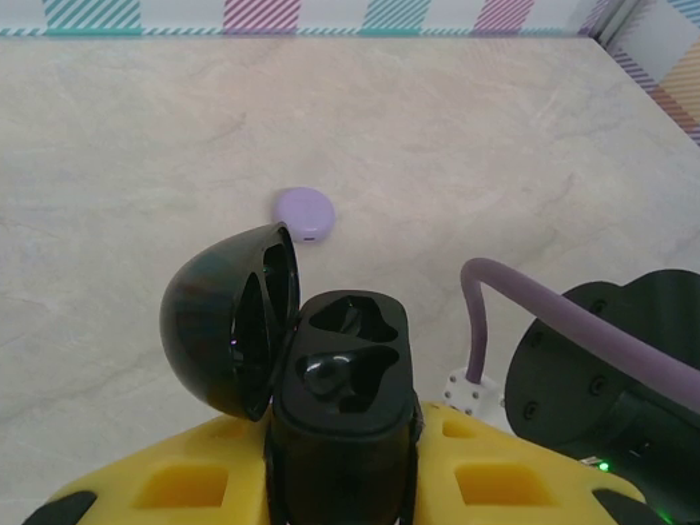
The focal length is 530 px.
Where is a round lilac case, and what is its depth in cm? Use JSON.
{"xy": [302, 209], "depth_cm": 41.9}
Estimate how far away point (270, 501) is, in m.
0.07
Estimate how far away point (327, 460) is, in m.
0.07
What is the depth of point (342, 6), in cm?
61.9
